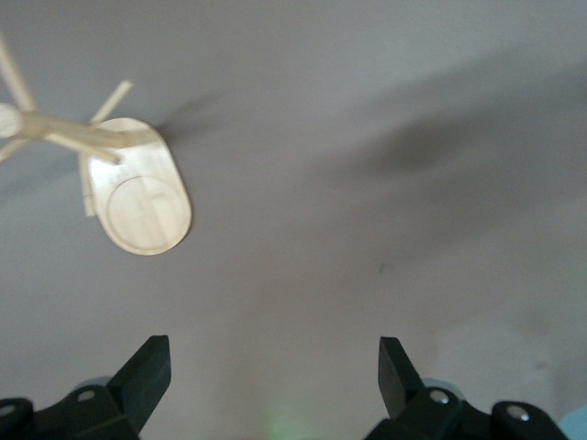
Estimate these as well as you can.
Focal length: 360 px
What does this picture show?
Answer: A robot gripper's two black fingers point toward a plain grey surface that has a pale wooden stand with pegs on it and a bit of something light blue at the edge.
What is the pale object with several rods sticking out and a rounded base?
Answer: It looks like a wooden peg rack, such as a mug tree.
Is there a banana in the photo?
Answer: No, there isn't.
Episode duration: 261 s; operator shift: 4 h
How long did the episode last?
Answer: 261 s
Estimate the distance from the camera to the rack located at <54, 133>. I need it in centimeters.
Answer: 30.3 cm
